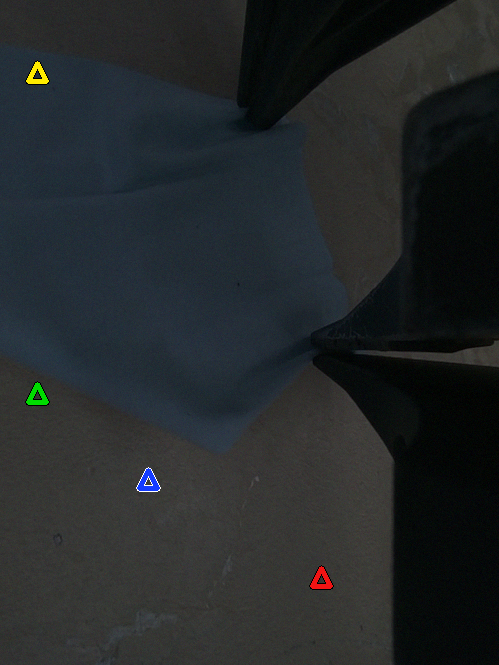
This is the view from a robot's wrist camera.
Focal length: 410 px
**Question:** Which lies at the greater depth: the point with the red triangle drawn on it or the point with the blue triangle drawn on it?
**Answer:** The point with the red triangle drawn on it

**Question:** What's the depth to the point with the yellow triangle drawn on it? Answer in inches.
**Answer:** 4.5 inches

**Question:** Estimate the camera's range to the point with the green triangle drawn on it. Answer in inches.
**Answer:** 4.3 inches

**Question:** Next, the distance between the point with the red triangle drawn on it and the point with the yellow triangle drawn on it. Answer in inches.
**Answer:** 7.4 inches

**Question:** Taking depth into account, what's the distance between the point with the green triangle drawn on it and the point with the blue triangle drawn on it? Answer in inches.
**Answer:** 1.6 inches

